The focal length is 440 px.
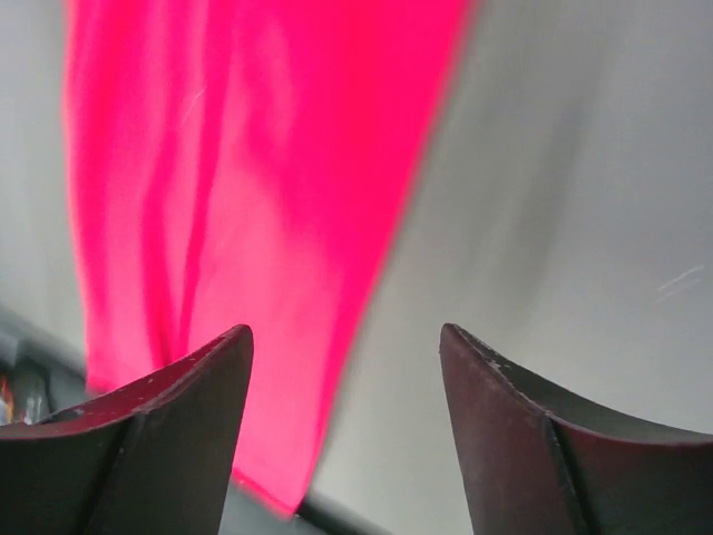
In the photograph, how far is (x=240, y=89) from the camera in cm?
20.4

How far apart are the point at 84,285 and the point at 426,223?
0.914 feet

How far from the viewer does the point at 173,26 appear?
0.207m

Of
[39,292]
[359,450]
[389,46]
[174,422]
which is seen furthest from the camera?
[39,292]

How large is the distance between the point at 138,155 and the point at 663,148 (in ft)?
0.852

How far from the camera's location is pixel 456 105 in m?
0.178

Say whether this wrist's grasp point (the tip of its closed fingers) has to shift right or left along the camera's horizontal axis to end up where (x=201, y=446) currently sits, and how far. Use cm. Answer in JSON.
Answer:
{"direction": "left", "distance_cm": 3.1}

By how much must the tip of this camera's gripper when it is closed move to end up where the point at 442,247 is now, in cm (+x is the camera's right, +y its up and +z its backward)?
(4.4, 3.1, -5.5)

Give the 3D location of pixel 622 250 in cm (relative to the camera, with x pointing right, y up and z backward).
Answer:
(10.6, 0.8, -17.2)

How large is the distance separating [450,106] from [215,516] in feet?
0.540

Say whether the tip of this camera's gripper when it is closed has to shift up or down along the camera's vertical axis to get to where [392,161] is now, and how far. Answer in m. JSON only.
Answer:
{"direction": "up", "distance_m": 0.068}

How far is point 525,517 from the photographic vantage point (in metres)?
0.078

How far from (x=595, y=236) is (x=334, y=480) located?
0.235 metres

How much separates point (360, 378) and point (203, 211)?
5.26 inches

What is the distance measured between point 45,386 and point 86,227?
0.223m

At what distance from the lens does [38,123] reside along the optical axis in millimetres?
291

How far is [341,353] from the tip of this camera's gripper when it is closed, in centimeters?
10.8

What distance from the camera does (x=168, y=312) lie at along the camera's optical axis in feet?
0.999

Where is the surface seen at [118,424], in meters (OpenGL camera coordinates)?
(-0.037, -0.024, -0.067)

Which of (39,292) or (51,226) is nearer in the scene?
(51,226)

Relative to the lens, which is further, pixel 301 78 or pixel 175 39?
pixel 175 39

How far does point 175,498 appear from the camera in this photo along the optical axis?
0.083m

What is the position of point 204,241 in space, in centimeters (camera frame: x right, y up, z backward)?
(-9.2, 1.8, -26.4)

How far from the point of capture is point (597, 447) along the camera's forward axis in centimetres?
5.5

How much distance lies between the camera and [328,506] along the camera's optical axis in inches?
12.59

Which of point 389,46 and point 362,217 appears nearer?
point 389,46

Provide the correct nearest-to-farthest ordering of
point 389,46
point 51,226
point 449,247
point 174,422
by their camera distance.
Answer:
1. point 174,422
2. point 389,46
3. point 449,247
4. point 51,226
